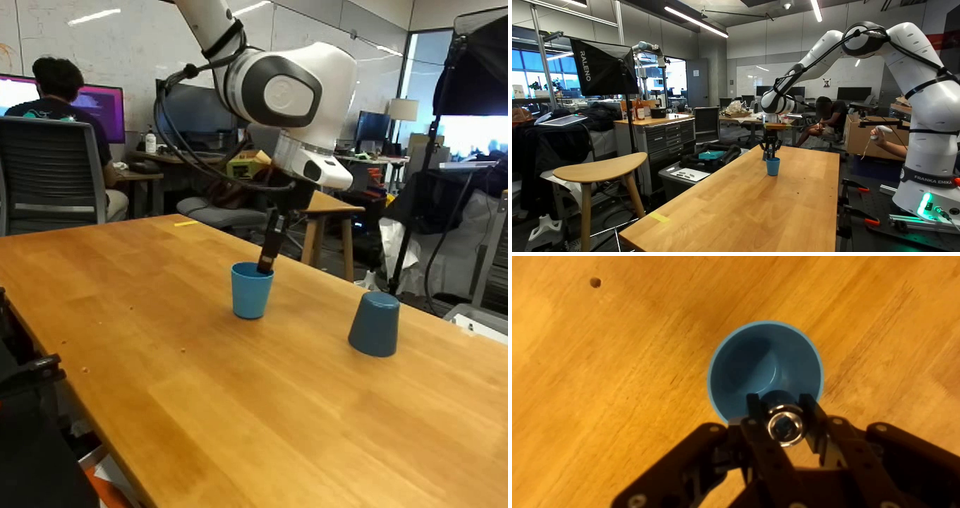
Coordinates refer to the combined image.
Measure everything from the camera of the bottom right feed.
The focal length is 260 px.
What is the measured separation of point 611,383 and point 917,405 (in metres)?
0.304

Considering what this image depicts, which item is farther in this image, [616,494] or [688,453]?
[616,494]

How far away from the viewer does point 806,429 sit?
151 millimetres

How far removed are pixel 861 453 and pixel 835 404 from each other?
17.0 cm

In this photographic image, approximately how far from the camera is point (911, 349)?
25.3cm

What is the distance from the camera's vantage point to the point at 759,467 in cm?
8.8

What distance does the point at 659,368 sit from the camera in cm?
24.5

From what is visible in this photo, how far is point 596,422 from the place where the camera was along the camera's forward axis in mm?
250

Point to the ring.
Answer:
(785, 418)

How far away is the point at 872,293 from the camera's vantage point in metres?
0.244

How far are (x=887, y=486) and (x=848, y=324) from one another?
0.661 ft

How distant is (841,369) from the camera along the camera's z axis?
0.253 m

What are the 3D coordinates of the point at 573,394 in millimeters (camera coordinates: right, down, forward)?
(-156, 11, 245)

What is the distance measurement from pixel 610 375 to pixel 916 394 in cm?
30.2

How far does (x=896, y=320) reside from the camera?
0.816 feet

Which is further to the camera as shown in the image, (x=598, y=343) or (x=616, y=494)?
(x=616, y=494)

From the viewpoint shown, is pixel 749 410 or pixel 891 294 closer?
pixel 749 410

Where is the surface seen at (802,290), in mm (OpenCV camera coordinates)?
(61, -87, 241)
